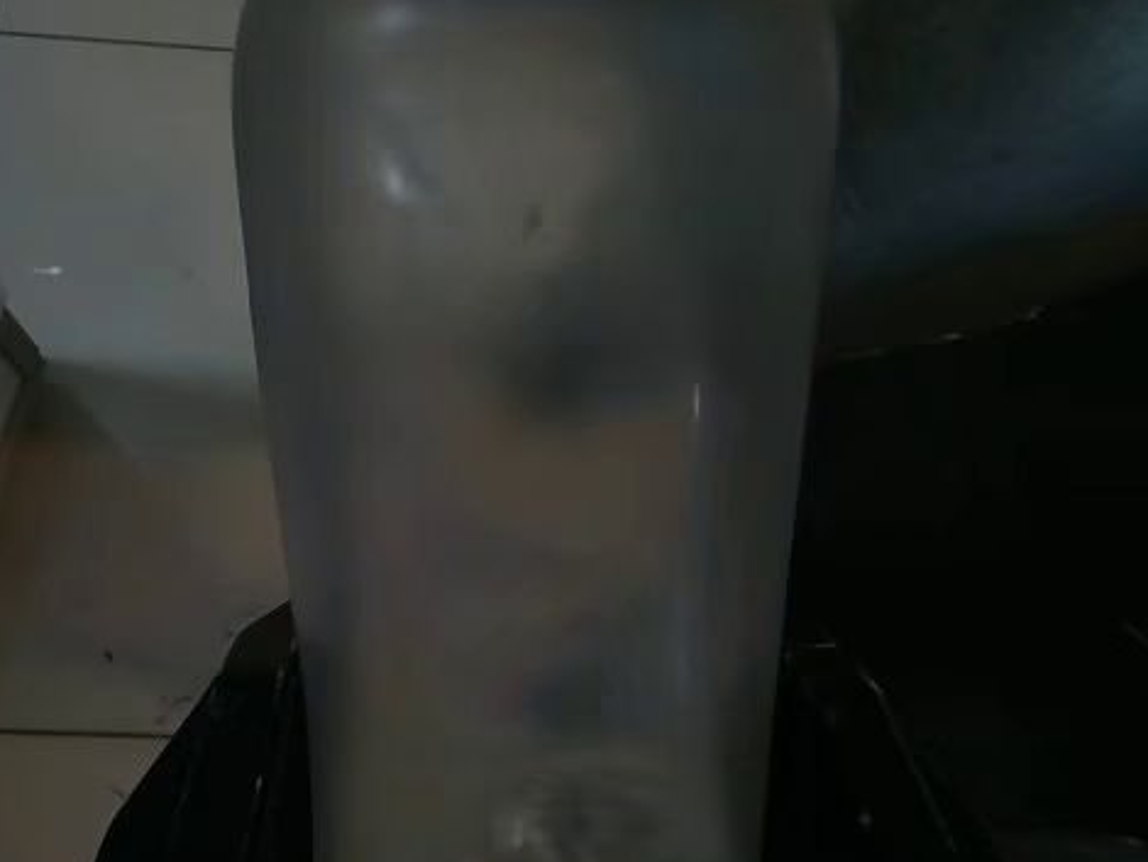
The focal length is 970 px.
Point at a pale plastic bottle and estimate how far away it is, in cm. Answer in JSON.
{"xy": [533, 135], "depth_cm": 6.6}
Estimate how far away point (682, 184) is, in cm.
6.7
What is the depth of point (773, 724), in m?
0.08
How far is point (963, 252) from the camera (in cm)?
22.1
